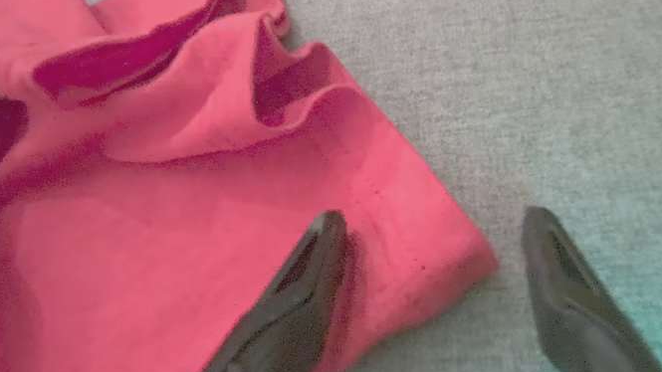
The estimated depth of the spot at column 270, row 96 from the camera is 5.2 inches.
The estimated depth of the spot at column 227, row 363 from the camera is 3.1 inches.
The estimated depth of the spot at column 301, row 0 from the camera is 6.9 inches.
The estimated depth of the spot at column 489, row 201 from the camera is 4.1 inches.
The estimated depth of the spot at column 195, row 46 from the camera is 5.0 inches.
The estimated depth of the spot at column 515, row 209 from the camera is 4.0 inches.
